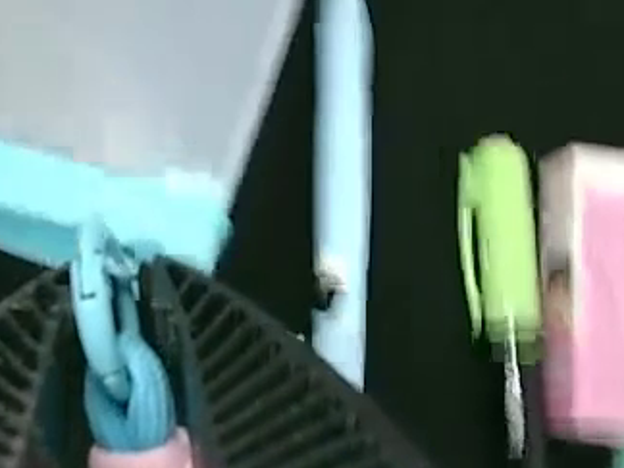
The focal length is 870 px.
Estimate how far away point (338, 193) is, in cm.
19.7
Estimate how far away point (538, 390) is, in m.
0.19
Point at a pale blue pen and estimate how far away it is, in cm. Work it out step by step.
Location: (341, 158)
Edge pixels: (314, 175), (370, 176)
Size in the image = √((370 − 314)² + (176 − 175)²) = 56 px
Physical size ≈ 1.3 cm
Distance from the camera = focal length × physical size ÷ size in the image = 870 × 1.3 ÷ 56 = 20.2 cm
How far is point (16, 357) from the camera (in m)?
0.11
